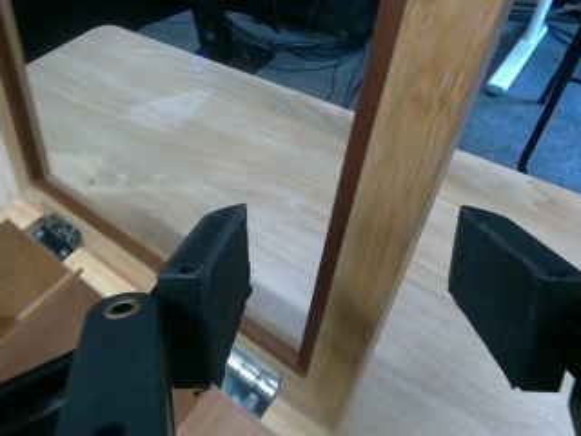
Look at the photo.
To grasp the hinge seen at (57, 235), what opening width is needed, in centimeters? -> The width across the hinge seen at (57, 235) works out to 1.9cm.
